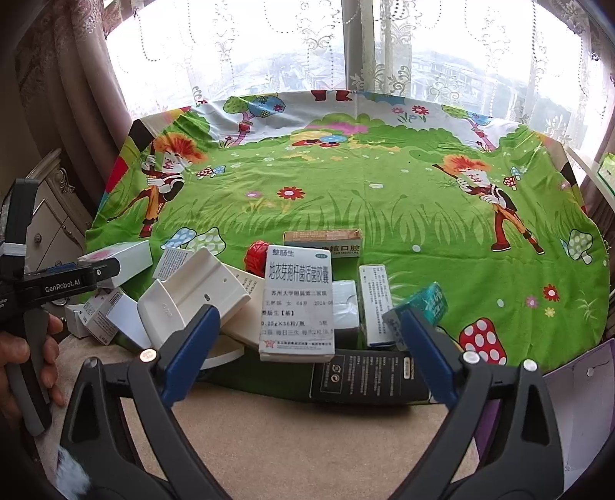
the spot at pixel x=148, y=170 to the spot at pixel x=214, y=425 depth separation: 26.0 cm
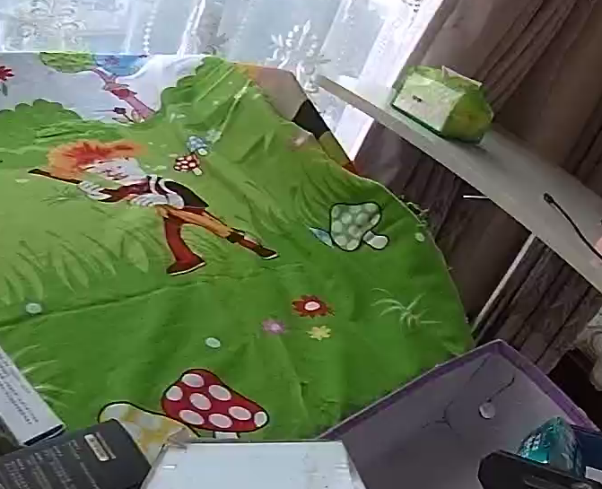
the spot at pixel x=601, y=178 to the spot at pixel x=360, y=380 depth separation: 103.2 cm
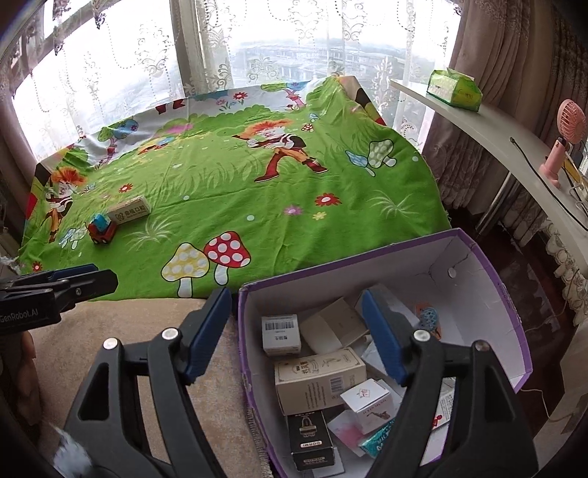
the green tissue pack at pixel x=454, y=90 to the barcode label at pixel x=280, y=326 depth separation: 12.6 cm
